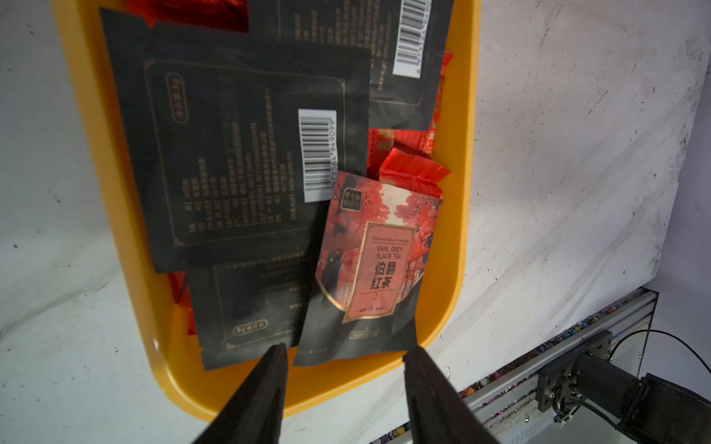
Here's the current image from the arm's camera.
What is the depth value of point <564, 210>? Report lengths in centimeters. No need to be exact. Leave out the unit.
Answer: 32
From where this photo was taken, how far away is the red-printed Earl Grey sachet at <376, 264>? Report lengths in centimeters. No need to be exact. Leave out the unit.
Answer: 13
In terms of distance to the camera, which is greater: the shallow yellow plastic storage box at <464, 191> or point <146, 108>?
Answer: shallow yellow plastic storage box at <464, 191>
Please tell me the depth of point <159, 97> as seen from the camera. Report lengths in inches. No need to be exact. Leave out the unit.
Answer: 3
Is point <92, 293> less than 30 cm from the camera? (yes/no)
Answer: yes
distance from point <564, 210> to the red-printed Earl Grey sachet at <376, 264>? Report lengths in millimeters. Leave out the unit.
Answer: 324
